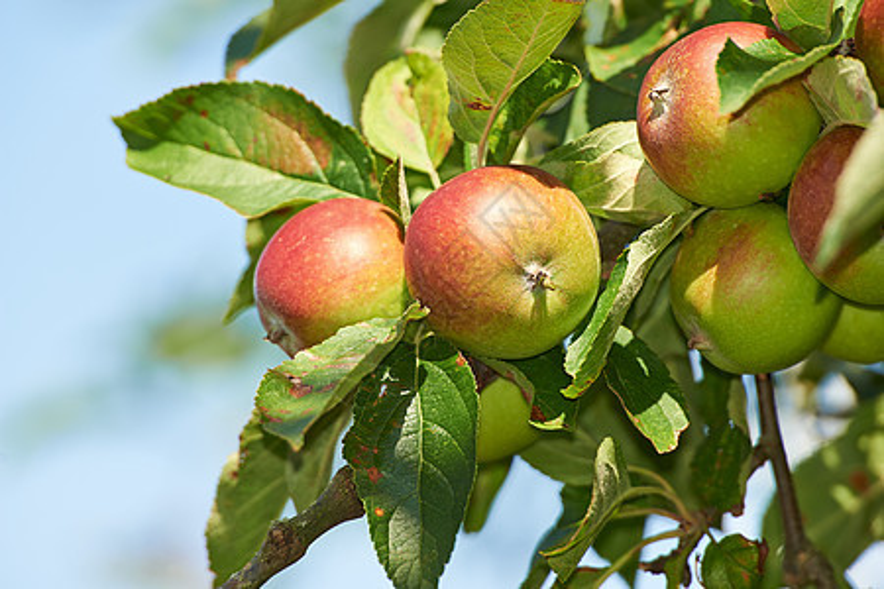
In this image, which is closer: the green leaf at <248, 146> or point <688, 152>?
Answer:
point <688, 152>
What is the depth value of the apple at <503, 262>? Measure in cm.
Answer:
52.2 centimetres
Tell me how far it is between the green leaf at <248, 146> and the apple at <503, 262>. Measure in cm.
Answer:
14.2 centimetres
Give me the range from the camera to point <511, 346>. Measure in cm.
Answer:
53.7 centimetres
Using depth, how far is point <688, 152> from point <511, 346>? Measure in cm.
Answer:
8.7 centimetres
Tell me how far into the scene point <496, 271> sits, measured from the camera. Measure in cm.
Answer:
52.2 centimetres
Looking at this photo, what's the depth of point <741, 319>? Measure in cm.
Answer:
53.9 centimetres
